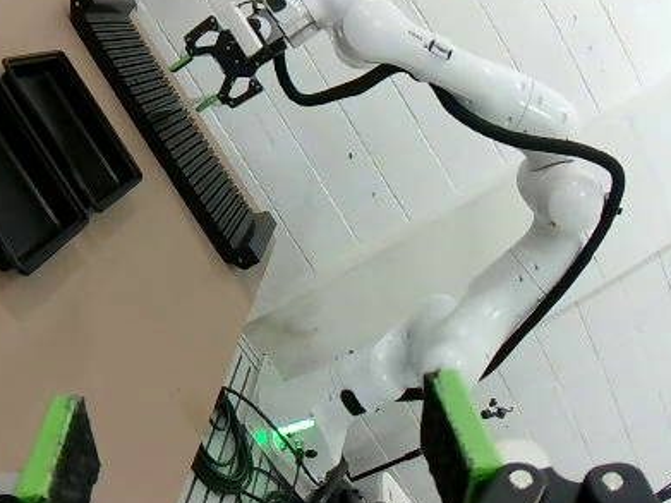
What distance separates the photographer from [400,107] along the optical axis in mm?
1935

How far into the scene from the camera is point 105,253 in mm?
613

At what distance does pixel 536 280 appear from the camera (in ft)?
3.151

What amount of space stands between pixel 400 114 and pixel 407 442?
4.088 ft

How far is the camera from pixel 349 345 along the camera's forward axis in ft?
7.094

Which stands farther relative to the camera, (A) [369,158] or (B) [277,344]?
(B) [277,344]

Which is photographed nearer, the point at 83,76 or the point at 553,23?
the point at 83,76

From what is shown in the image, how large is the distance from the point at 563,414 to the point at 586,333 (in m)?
0.349

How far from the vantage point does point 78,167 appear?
63.3 centimetres

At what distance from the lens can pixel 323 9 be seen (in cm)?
83.4

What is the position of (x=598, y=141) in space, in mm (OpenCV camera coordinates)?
(863, -342, 1882)

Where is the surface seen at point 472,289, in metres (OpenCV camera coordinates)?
(0.228, 0.064, 1.012)

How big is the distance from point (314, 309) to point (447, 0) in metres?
1.121

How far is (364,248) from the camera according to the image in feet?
6.861

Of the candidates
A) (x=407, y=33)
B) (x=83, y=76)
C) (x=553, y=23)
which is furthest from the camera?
(x=553, y=23)

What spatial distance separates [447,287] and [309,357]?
54.5 centimetres

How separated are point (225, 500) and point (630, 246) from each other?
1663 mm

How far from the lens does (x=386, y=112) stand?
6.379ft

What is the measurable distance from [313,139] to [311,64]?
24.6 cm

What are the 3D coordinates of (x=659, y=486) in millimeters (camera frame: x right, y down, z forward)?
(1429, 1038, 2330)

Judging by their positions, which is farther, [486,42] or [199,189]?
[486,42]

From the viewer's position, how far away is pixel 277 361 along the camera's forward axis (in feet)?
7.235

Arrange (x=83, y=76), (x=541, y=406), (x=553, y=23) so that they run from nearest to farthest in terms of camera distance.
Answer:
(x=83, y=76), (x=553, y=23), (x=541, y=406)
